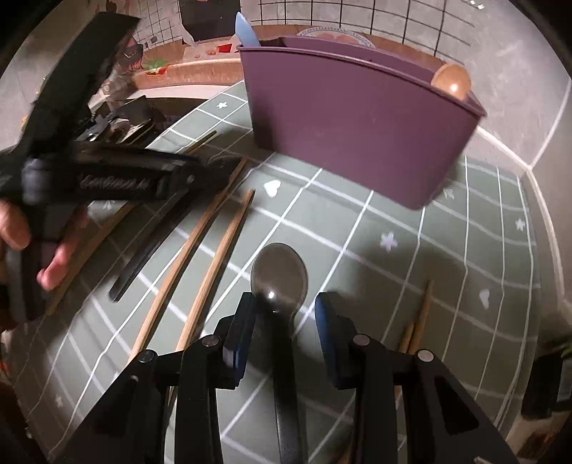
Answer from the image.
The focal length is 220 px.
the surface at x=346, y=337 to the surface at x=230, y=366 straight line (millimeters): 47
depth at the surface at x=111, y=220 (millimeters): 160
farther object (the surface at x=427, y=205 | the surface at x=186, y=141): surface at x=186, y=141
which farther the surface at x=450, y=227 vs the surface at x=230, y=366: surface at x=450, y=227
